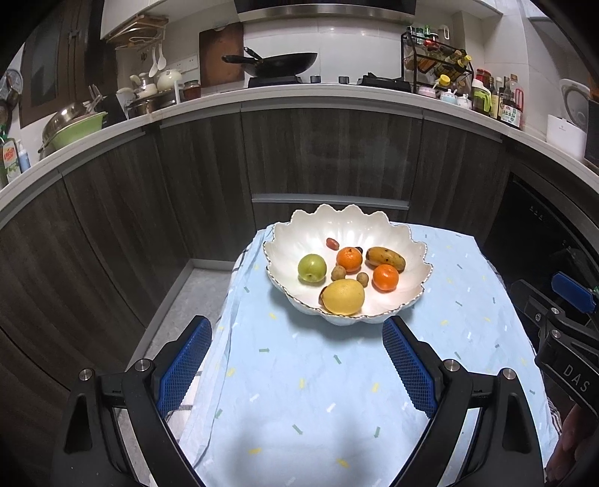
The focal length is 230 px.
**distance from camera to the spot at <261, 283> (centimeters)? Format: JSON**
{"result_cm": 39.3}

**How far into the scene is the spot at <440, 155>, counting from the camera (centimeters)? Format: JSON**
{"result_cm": 61.4}

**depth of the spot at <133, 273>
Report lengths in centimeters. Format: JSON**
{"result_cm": 68.5}

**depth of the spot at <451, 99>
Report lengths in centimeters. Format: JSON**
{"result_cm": 64.9}

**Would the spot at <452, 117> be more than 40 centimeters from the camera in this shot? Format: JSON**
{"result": true}

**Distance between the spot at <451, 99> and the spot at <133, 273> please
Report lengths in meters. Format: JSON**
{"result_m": 1.467}

